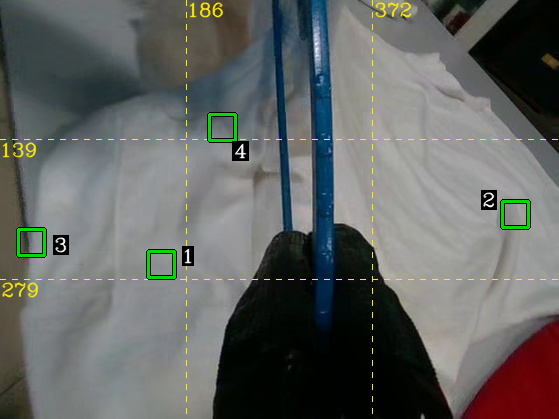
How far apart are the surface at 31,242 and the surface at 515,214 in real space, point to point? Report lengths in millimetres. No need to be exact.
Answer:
around 378 millimetres
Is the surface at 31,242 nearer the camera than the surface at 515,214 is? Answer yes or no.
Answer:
yes
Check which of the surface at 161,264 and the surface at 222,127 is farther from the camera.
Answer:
the surface at 222,127
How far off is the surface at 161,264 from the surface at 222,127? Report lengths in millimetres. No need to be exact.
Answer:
around 85 millimetres
